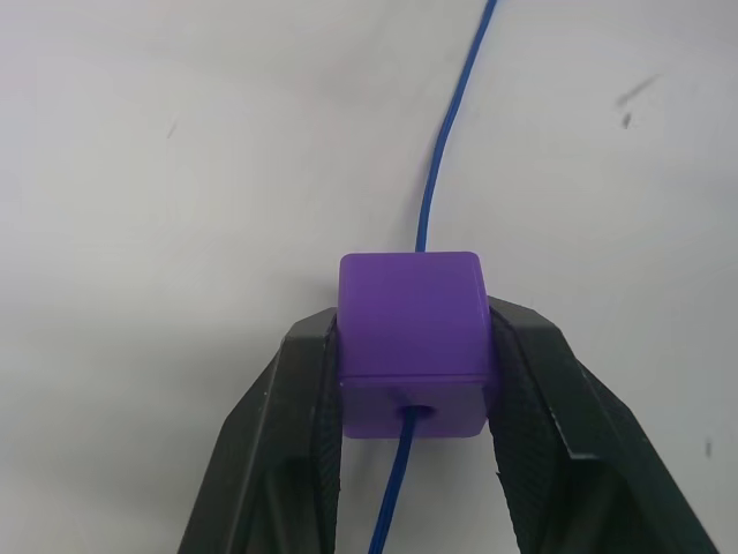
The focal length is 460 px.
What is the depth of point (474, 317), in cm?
8.2
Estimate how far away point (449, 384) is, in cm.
7.7
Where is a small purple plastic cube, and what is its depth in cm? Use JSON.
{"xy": [412, 345], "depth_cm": 8.0}
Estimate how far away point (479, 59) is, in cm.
14.8
